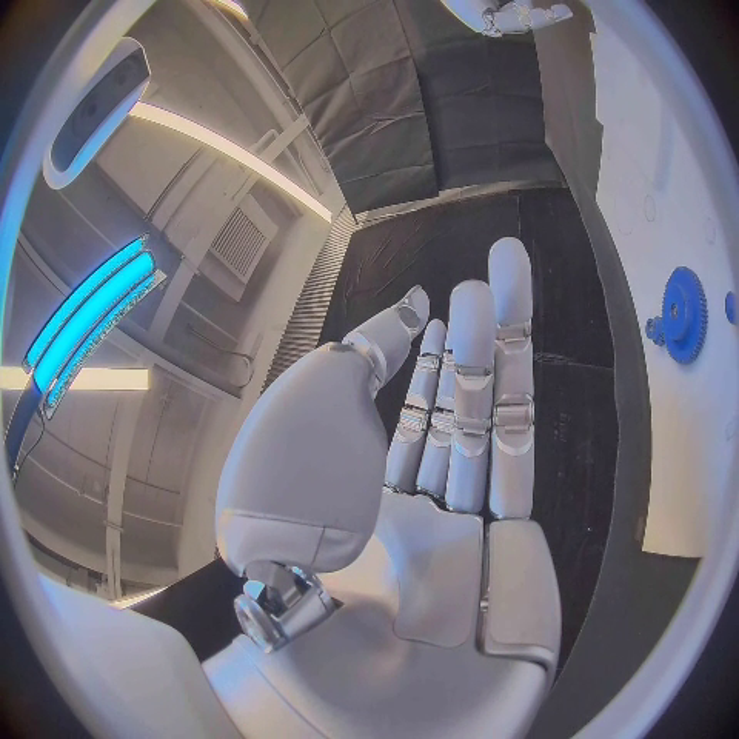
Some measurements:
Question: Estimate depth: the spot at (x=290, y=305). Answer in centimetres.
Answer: From the viewpoint of this photo, the spot at (x=290, y=305) is 164.4 centimetres away.

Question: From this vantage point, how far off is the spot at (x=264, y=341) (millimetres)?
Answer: The spot at (x=264, y=341) appears at a camera distance of 1709 millimetres.

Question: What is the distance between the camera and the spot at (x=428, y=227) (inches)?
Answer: The spot at (x=428, y=227) lies at roughly 41.0 inches from the camera.

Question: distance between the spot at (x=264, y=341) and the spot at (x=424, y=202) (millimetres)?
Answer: The estimated distance from the spot at (x=424, y=202) to the spot at (x=264, y=341) is 1539 millimetres.

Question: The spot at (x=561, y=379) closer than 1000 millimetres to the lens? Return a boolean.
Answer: True

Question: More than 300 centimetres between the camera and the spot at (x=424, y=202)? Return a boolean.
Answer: False

